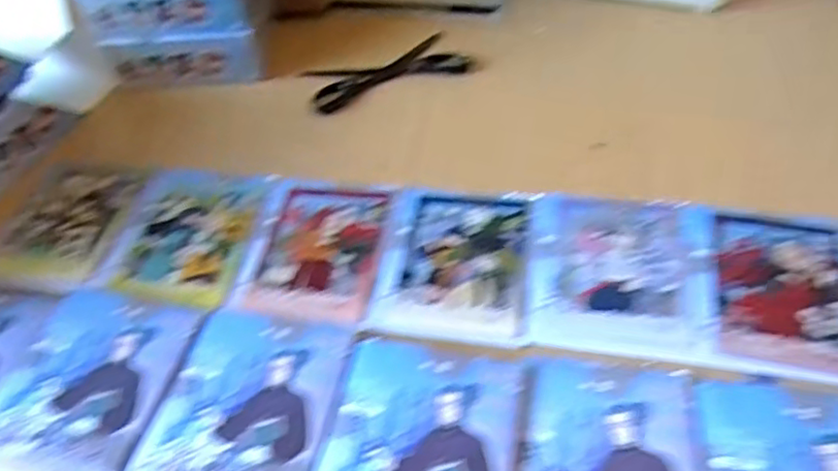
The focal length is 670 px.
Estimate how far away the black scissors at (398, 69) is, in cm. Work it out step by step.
Edge pixels: (311, 104), (472, 58)
Actual size across the line of sight ≈ 16.4 cm
Size in the image = √((472 − 311)² + (104 − 58)²) = 167 px
Distance from the camera = focal length × actual size / size in the image = 670 × 16.4 / 167 = 65.8 cm
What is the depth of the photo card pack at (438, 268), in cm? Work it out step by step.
Edge pixels: (363, 321), (526, 321)
Actual size across the line of sight ≈ 12.1 cm
Size in the image = 526 − 363 = 163 px
Distance from the camera = focal length × actual size / size in the image = 670 × 12.1 / 163 = 49.7 cm
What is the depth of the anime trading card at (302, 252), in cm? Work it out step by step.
Edge pixels: (330, 185), (294, 318)
Actual size across the line of sight ≈ 10.6 cm
Size in the image = √((330 − 294)² + (318 − 185)²) = 138 px
Distance from the camera = focal length × actual size / size in the image = 670 × 10.6 / 138 = 51.5 cm
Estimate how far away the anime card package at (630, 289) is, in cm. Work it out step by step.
Edge pixels: (531, 279), (706, 279)
Actual size across the line of sight ≈ 12.4 cm
Size in the image = 706 − 531 = 175 px
Distance from the camera = focal length × actual size / size in the image = 670 × 12.4 / 175 = 47.5 cm
